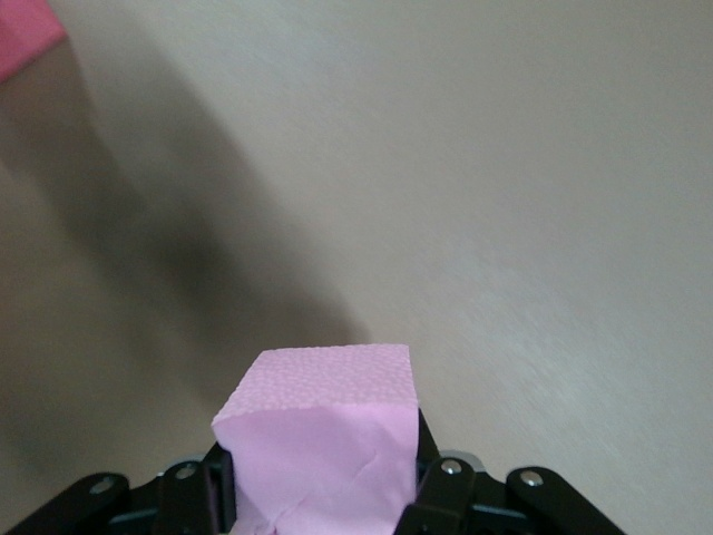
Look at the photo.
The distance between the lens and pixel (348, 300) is 22.9 cm.
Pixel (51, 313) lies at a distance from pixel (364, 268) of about 17.2 cm.
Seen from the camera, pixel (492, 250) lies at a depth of 22.8 cm.
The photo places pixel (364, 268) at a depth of 22.9 cm.
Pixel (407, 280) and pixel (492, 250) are 4.8 cm apart.
